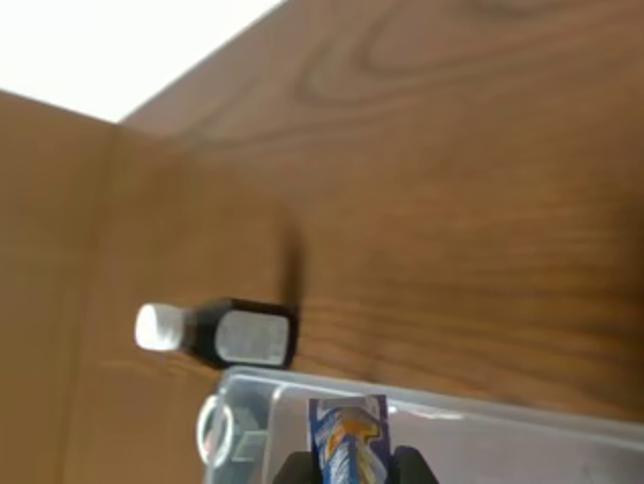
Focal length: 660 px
Input: Given point (238, 346) and point (478, 393), return the one farther from the camera.
Output: point (238, 346)
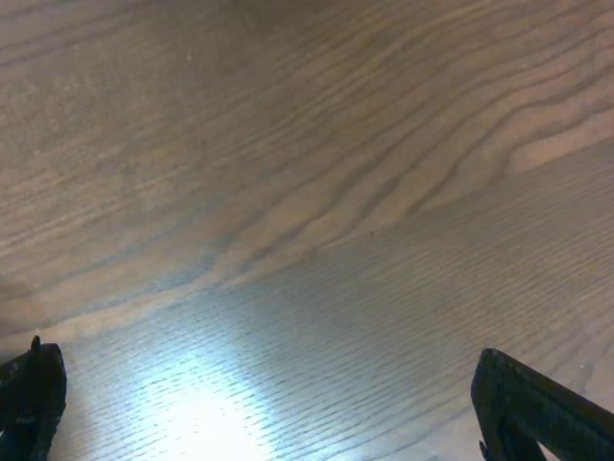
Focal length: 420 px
Input: Given point (548, 299) and point (166, 110), return the one farther from the camera.
Output: point (548, 299)
